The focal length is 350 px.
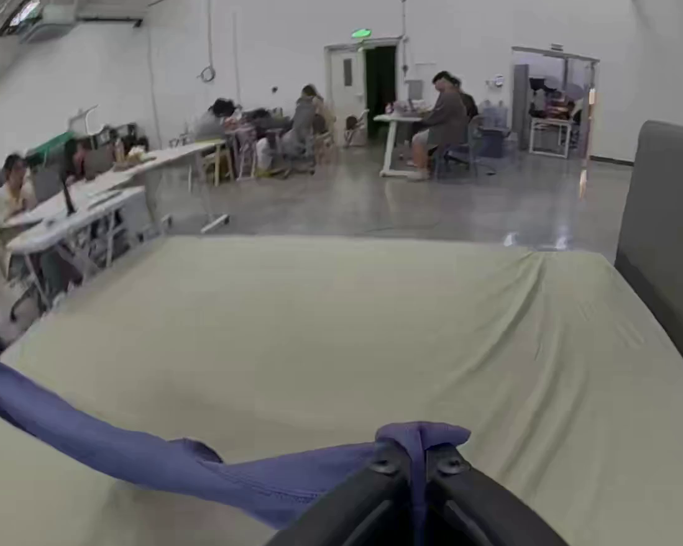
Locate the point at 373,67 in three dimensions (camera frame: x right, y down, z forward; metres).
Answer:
(0.449, -3.967, 6.102)

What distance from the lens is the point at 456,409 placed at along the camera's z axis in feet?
1.848

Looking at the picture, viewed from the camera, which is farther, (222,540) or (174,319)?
(174,319)

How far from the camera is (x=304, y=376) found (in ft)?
2.258

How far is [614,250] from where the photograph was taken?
2159 millimetres

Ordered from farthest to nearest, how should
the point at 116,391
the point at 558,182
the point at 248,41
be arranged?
the point at 248,41, the point at 558,182, the point at 116,391

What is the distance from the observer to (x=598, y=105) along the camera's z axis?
503.3cm

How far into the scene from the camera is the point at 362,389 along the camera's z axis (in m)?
0.642

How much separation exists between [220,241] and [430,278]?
877mm

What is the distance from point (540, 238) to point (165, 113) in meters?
8.460

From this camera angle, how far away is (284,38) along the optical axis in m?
6.111

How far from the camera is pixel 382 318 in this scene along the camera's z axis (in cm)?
84.0

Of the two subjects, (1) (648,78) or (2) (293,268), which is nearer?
(2) (293,268)

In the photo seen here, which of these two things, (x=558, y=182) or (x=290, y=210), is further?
(x=558, y=182)

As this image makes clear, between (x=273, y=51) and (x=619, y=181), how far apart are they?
22.442 feet

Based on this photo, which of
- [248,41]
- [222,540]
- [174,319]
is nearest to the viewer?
[222,540]

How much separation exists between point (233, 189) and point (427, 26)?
455.3 centimetres

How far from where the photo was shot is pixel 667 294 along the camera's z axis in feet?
2.091

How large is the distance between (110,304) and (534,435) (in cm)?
125.1

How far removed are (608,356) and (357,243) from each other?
0.887 meters

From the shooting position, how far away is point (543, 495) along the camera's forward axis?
0.383m

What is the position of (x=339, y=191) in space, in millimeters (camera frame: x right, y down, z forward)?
(-44, -903, 3889)

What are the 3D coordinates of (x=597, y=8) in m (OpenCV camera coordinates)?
(4.383, -5.140, 4.131)
